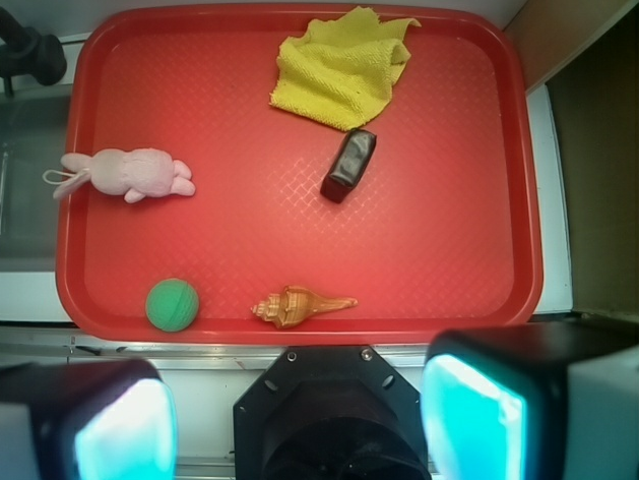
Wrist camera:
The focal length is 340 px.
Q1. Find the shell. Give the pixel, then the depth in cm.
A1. column 298, row 305, 25.4 centimeters

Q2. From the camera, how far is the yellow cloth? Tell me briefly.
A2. About 29.0 centimeters.

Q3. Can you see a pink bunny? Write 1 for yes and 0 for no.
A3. 1

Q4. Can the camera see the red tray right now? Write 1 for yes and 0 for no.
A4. 1

